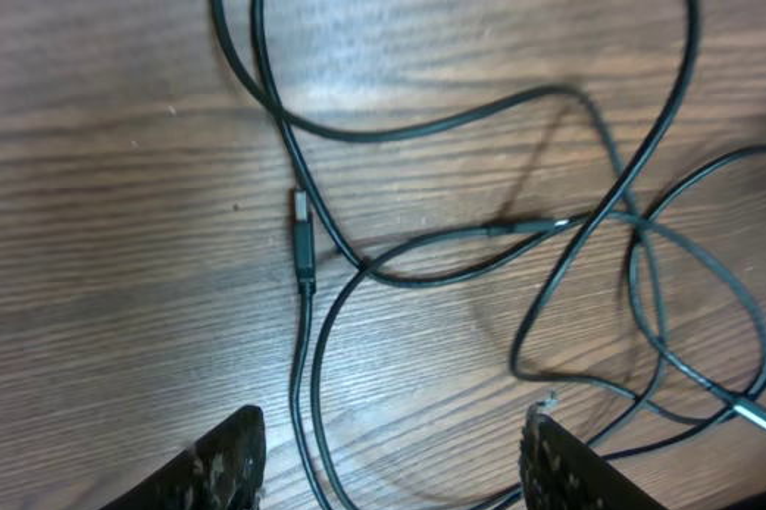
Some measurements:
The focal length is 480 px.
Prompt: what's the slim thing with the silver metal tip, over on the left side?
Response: a cable connector

Prompt: How far must you still advance to be level with the plug at (303, 241)? I need it in cm. Leave out the unit.
Response: 12.4

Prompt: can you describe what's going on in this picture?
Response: some dark cables are looped and tangled across a brown wood-grain surface, with a few connectors showing. two dark gripper fingers poke in from the bottom edge.

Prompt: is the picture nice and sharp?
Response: not really, it's a bit soft and blurry.

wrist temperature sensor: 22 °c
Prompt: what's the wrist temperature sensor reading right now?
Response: it's reading 22 °c.

